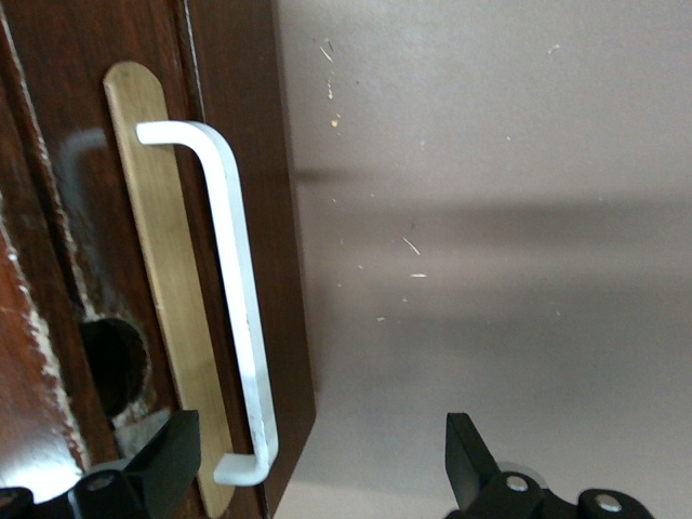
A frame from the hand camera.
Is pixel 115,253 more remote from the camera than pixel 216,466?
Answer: No
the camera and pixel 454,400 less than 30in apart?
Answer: Yes
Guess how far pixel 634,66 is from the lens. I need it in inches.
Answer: 9.5
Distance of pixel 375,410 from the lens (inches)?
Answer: 14.2
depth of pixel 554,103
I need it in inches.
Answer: 10.1
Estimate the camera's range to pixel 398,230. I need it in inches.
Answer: 12.0
